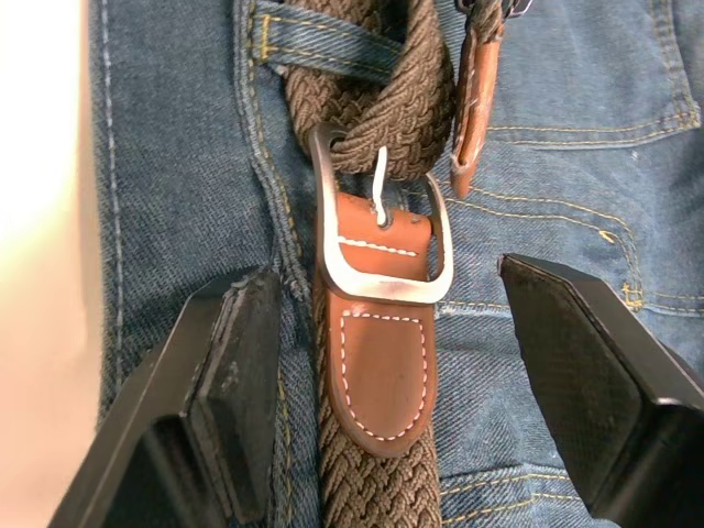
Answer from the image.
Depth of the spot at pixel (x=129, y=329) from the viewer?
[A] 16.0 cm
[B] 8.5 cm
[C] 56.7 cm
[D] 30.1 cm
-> B
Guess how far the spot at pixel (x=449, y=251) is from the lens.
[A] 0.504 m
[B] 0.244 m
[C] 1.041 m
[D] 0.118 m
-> D
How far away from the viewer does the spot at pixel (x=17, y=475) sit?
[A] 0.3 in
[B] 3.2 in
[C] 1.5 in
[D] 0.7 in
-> B
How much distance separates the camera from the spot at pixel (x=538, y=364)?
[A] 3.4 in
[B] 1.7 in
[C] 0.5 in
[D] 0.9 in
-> A
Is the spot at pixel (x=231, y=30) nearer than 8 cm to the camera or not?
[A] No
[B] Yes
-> A
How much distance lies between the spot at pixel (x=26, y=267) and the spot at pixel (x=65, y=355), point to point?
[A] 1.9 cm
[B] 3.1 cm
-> A
